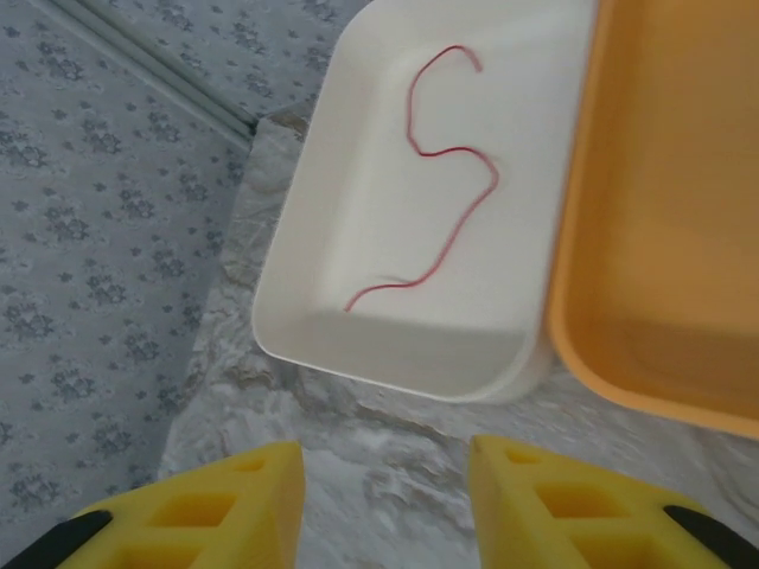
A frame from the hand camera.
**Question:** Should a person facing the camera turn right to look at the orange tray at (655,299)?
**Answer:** No.

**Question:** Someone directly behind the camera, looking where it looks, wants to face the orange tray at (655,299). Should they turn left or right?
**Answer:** Right.

